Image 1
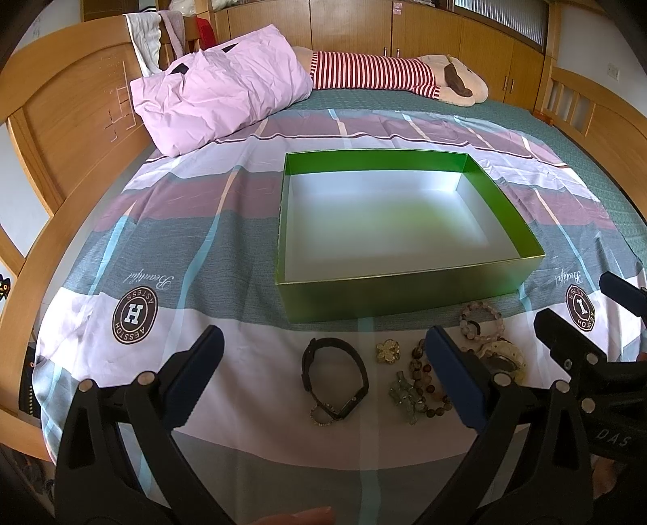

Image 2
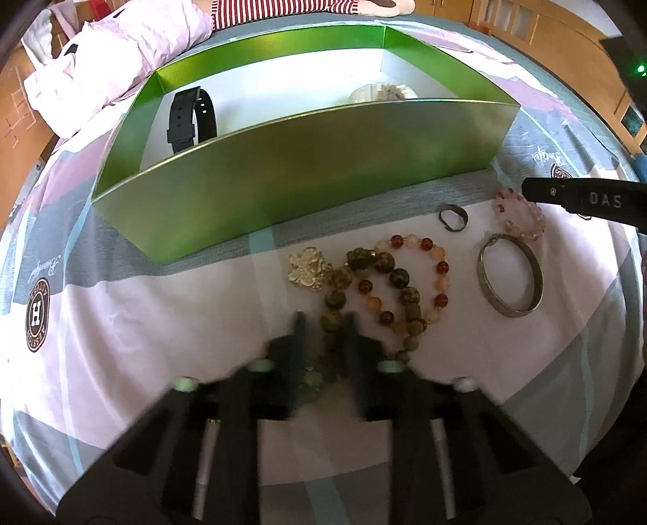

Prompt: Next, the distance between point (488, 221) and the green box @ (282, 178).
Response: About 14.6 cm

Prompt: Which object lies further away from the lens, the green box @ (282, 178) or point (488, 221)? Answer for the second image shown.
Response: Point (488, 221)

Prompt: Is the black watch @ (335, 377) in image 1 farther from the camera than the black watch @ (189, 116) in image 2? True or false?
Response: True

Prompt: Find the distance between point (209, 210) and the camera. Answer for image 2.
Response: About 11.9 cm

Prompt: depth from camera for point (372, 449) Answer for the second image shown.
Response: About 9.5 cm

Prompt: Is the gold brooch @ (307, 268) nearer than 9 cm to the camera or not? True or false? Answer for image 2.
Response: False

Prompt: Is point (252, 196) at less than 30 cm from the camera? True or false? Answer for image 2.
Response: True

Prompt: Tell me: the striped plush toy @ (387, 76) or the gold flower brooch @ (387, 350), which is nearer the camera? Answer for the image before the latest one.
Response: The gold flower brooch

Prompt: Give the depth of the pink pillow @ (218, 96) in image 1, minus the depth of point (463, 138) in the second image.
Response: 35.3 cm

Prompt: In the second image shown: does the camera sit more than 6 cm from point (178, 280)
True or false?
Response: True

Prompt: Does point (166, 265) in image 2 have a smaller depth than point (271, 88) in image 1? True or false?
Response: True

